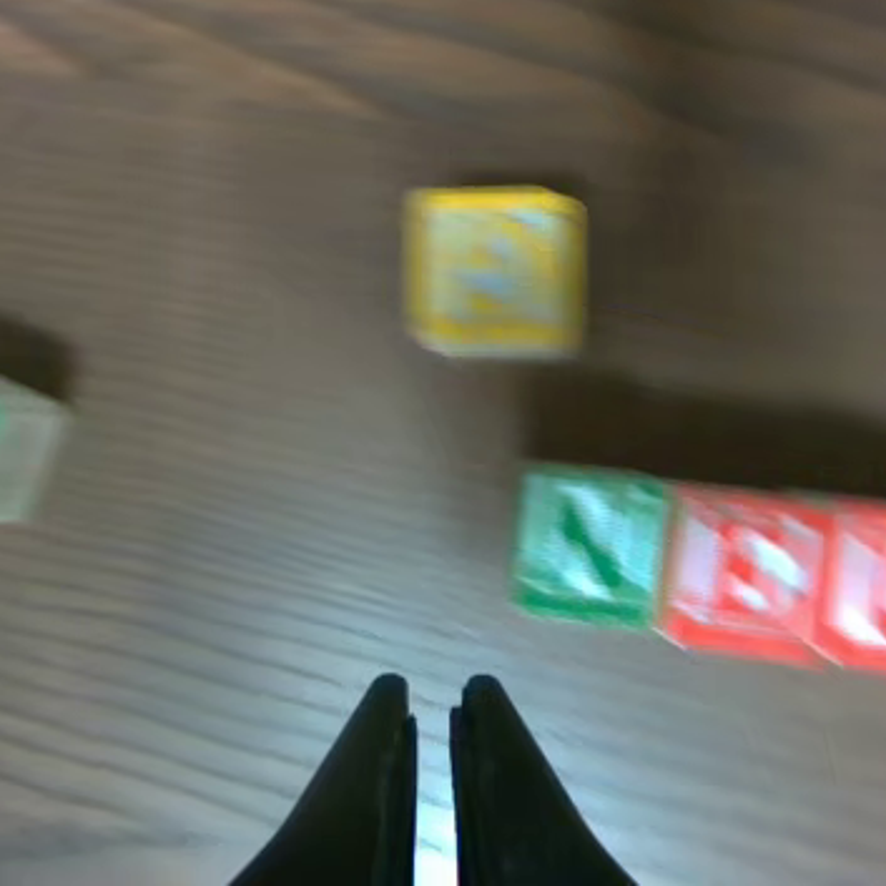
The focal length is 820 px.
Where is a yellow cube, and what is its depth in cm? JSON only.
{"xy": [498, 234], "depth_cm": 16.3}
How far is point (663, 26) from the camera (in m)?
0.19
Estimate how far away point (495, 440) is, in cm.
19.4
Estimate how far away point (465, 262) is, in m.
0.16
